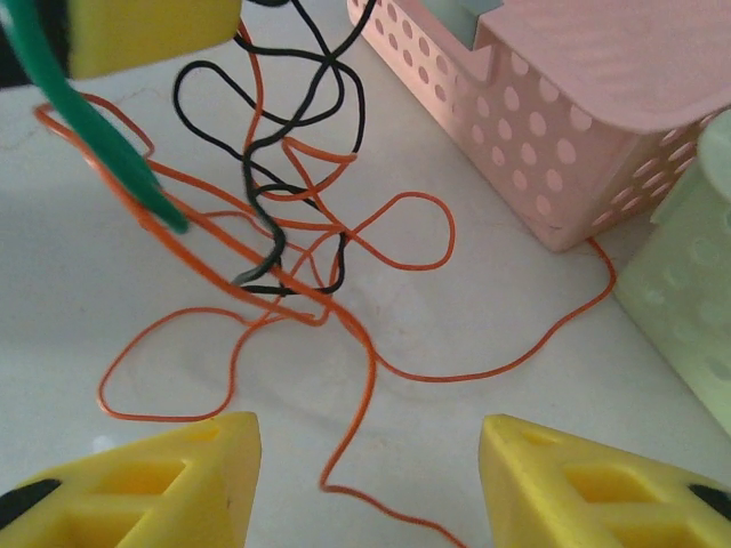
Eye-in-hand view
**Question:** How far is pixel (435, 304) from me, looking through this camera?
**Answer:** 183 mm.

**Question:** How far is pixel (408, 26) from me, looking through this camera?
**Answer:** 201 mm.

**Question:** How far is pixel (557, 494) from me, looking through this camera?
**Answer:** 61 mm.

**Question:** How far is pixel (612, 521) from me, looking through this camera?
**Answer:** 57 mm.

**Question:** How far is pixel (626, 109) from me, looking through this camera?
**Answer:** 115 mm.

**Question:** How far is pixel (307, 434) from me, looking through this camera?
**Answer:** 162 mm.

